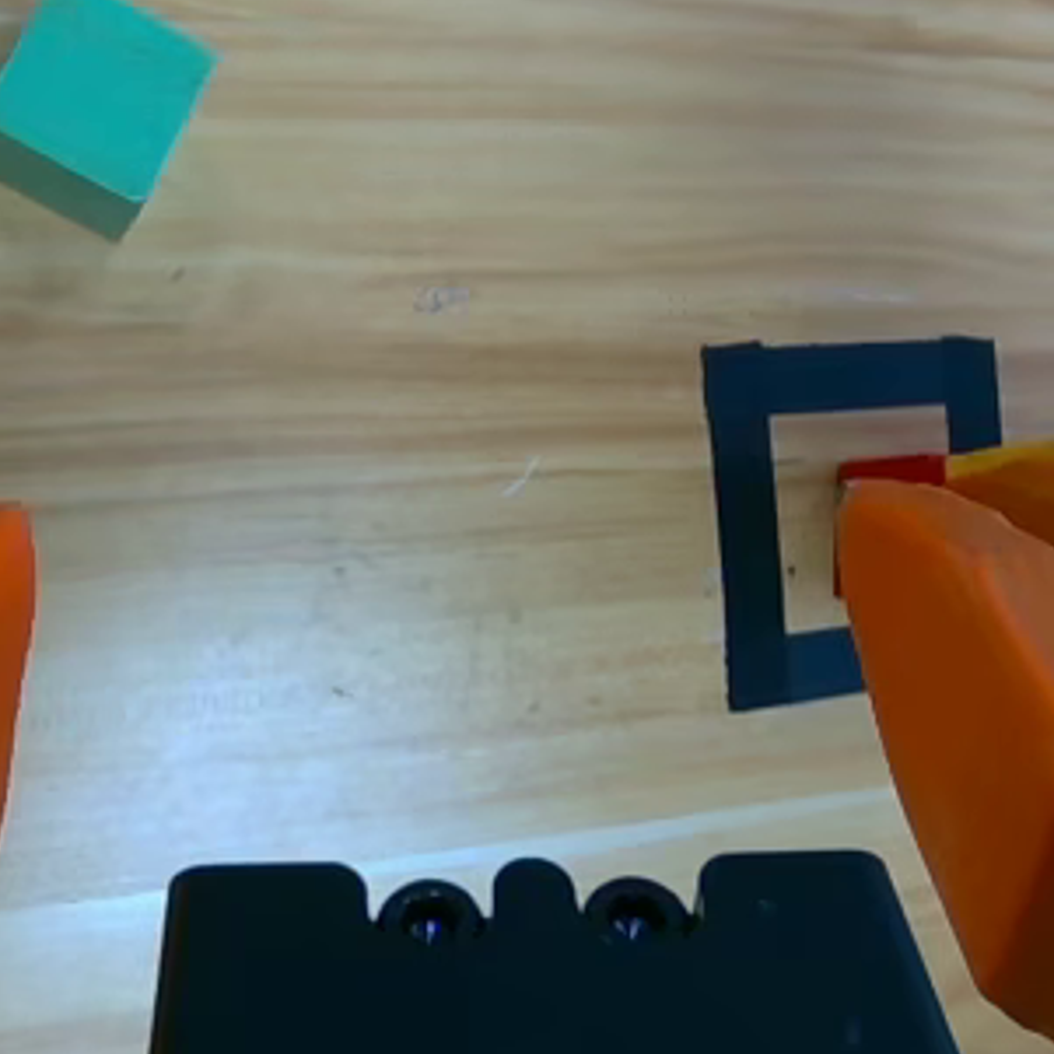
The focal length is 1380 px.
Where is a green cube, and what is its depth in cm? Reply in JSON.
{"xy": [89, 106], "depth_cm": 30.2}
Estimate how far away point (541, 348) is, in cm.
37.5
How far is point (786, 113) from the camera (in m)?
0.40
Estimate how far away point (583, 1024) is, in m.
0.07
